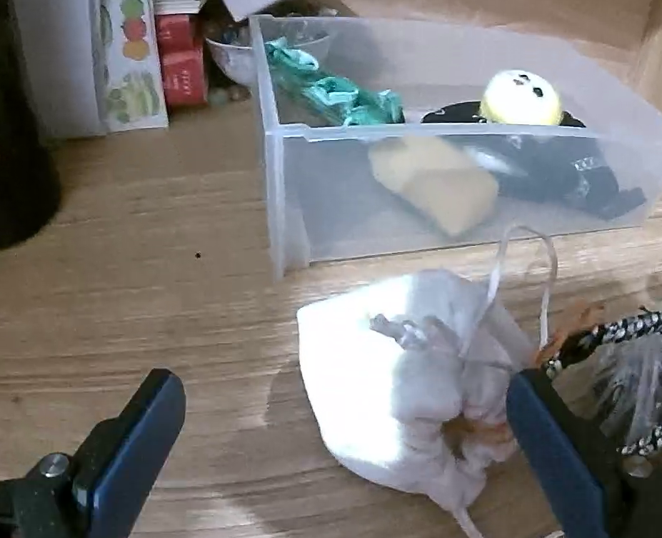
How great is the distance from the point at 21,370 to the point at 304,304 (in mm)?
123

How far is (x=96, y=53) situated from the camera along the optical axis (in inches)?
9.00

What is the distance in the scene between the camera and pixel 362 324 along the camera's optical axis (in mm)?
123

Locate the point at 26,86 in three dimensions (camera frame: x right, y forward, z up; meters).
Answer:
(-0.169, 0.184, 0.099)

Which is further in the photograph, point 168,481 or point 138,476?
point 168,481

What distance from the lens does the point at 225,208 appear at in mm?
223

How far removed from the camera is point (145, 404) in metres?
0.086

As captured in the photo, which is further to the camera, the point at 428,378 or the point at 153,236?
the point at 153,236

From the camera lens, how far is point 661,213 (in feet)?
0.796

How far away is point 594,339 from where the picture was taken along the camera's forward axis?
10.9 centimetres

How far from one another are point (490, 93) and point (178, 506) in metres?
0.239

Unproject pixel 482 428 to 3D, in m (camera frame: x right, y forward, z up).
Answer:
(0.043, 0.115, -0.046)

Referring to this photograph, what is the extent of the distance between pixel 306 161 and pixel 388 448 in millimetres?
100

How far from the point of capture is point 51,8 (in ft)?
0.628

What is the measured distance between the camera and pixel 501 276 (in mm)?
193

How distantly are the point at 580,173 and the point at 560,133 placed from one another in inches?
1.24

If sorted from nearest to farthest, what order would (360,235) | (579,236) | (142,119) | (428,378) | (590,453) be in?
(590,453), (428,378), (360,235), (579,236), (142,119)

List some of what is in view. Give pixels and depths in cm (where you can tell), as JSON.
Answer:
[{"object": "yellow smiley ball", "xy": [522, 98], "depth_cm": 20.6}, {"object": "clear bin", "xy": [290, 194]}, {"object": "wooden desk", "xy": [133, 294], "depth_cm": 17.6}, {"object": "yellow block", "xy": [440, 180], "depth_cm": 17.6}, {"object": "white pouch", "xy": [418, 401], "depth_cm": 10.9}]
